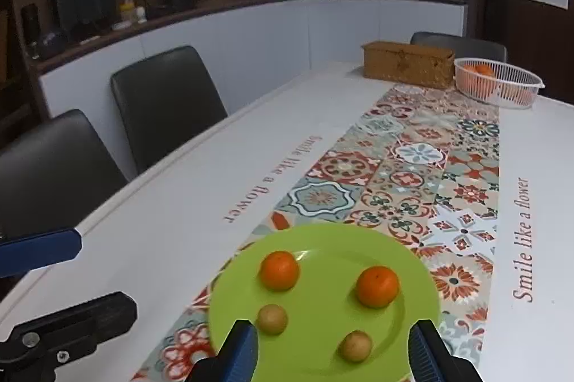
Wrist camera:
1. I need the actual distance from the orange near <377, 283> to the green plate near <301, 370>, not the on-screen one. Measure in cm. Format: JSON
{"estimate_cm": 10.4}
2. The orange near <377, 283>: how wide in cm? Format: JSON
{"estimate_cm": 4.0}
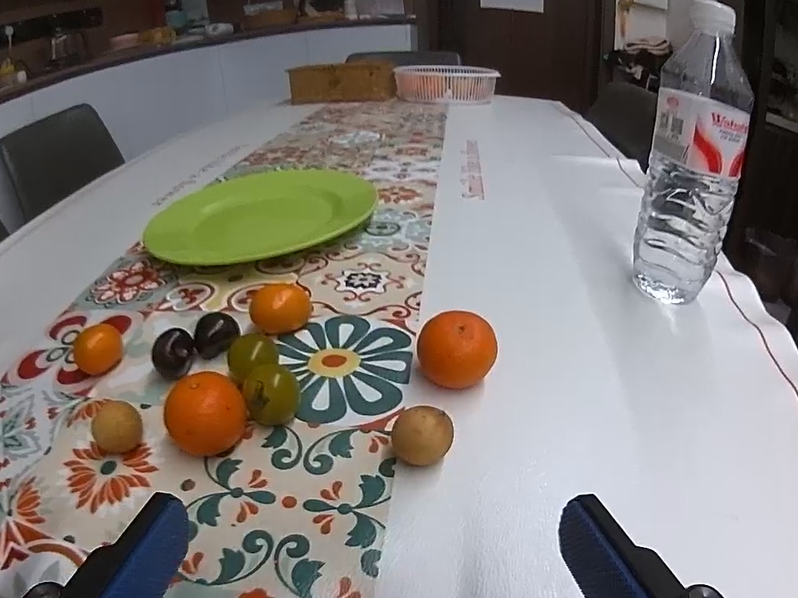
3. I need the actual distance from the orange fruit near <458, 347> to the wicker box near <360, 79>, not the on-screen one. Measure in cm. Format: JSON
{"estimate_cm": 101.2}
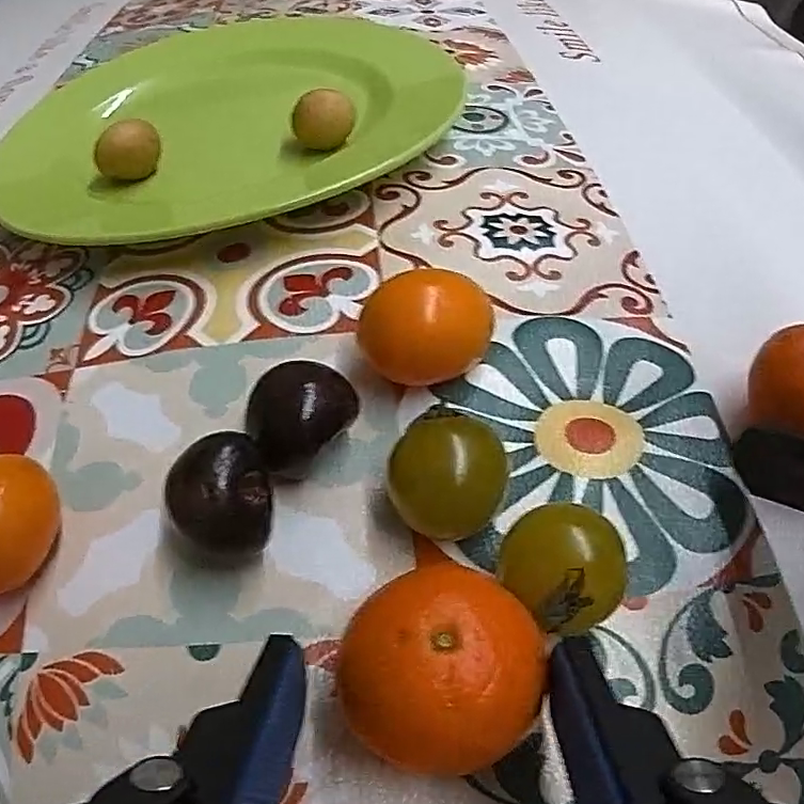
4. I need the actual distance from the green plate near <217, 94> to the orange fruit near <442, 663>, not the on-screen one. Measure in cm. Format: JSON
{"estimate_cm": 29.6}
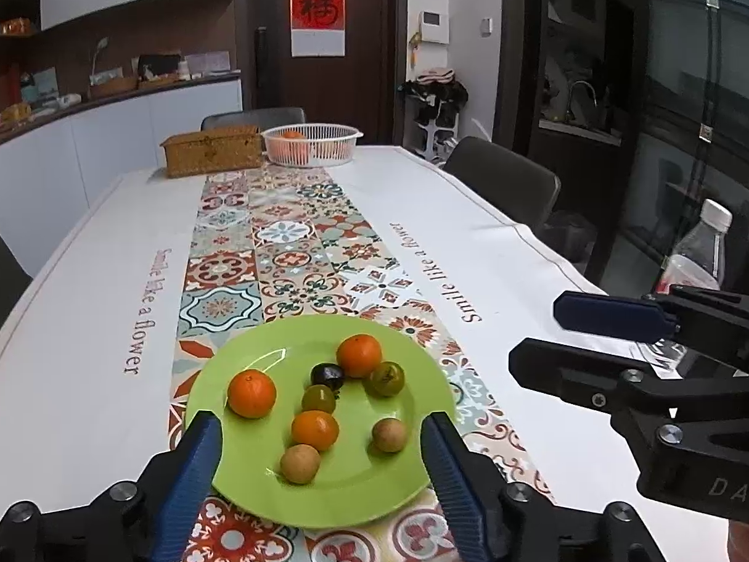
5. I need the actual distance from the orange near <251, 392> to the wicker box near <224, 147>, not the on-screen one. Measure in cm. Format: JSON
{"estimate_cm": 77.9}
